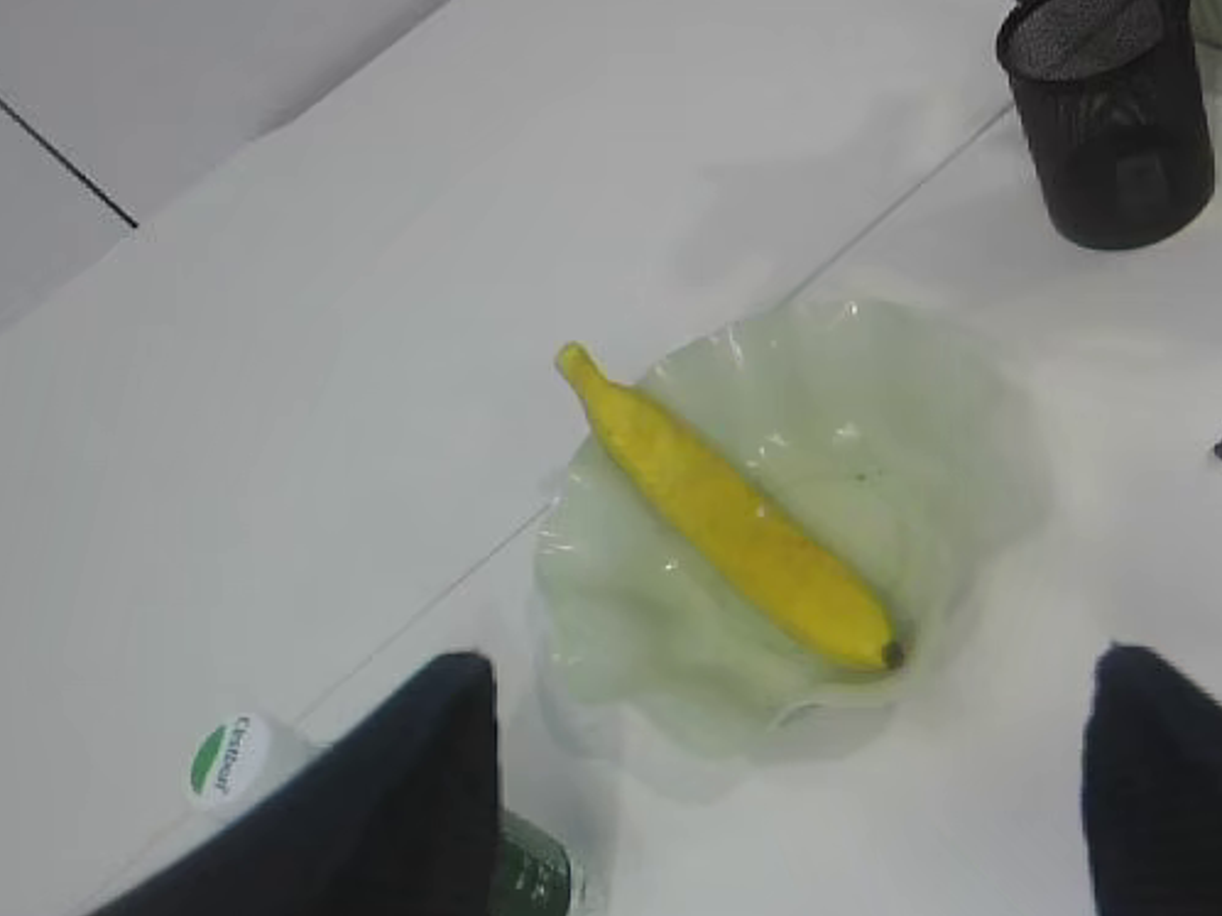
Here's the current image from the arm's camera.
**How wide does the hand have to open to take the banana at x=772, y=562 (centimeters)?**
Looks like 3.6 centimeters.

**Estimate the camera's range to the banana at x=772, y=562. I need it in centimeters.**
Looks like 50.7 centimeters.

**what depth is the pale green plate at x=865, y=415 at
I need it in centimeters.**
I'd say 56.4 centimeters.

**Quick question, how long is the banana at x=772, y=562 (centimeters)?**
19.5 centimeters end to end.

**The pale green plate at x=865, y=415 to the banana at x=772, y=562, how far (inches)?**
The distance is about 3.7 inches.

